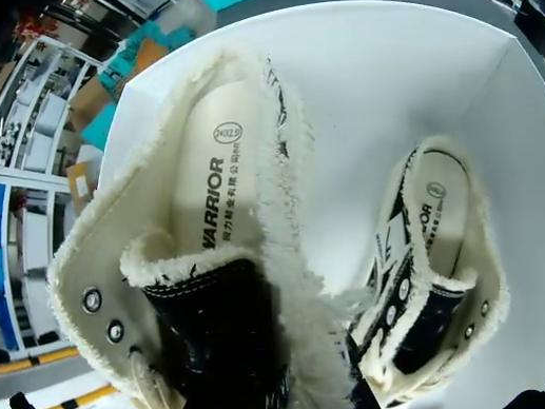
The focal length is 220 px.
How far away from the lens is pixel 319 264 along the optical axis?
0.652 ft

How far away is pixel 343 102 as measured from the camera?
0.609 feet

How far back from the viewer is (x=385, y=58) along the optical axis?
5.22 inches

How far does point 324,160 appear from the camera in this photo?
0.21m

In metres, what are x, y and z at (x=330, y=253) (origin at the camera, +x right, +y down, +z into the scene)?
(0.053, 0.045, 0.197)

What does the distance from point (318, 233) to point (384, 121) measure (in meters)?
0.13

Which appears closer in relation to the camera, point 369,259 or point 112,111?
point 369,259

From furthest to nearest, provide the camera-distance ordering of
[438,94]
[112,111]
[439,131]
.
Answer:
[112,111] → [439,131] → [438,94]

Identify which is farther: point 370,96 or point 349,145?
point 349,145

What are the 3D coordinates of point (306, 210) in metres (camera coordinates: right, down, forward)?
(0.032, 0.005, 0.211)

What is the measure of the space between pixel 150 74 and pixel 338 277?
9.47 inches

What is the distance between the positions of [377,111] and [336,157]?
6.5 cm

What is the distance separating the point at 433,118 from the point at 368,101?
0.253 feet

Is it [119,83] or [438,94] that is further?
[119,83]

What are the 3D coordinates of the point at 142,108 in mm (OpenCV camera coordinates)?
(-117, -91, 165)

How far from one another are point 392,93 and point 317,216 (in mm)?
138

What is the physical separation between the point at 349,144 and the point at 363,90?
0.06 m

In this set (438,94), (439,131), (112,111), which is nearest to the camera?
(438,94)

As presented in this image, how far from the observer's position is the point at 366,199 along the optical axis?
0.19m

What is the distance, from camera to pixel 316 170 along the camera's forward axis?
0.21 metres

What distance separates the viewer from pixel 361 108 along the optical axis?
0.19 metres

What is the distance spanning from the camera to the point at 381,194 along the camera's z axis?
0.619ft

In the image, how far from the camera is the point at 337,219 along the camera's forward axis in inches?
7.85
